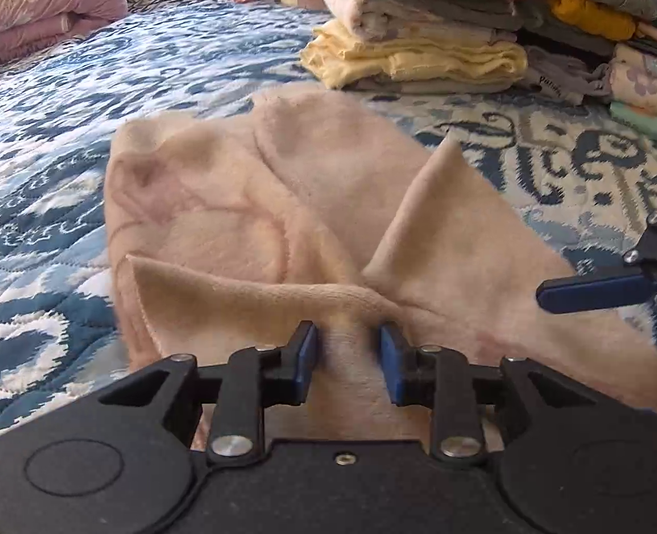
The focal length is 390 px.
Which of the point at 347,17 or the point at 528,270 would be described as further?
the point at 347,17

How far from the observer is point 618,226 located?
0.832ft

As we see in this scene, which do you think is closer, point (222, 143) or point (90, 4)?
point (222, 143)

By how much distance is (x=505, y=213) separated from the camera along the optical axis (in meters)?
0.212

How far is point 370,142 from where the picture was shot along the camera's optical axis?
269 millimetres

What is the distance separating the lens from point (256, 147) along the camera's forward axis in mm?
257

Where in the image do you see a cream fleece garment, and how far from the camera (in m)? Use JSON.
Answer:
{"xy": [252, 200], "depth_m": 0.214}

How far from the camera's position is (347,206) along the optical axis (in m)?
0.216

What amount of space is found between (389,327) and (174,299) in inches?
3.34

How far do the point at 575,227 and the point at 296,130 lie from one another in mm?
227

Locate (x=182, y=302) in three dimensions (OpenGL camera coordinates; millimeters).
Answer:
(-58, -15, -147)

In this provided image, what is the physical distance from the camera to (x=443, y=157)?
0.225 metres

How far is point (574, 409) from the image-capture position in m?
0.062

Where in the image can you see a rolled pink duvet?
(19,9)

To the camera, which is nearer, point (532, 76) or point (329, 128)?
point (329, 128)

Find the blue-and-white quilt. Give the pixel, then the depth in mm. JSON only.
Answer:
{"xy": [34, 159], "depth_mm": 293}

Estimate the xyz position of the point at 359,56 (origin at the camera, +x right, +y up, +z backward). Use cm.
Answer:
(3.3, 23.2, -38.1)

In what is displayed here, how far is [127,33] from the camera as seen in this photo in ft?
2.222

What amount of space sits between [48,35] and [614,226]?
1233 millimetres

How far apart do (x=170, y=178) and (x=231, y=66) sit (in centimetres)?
29.3
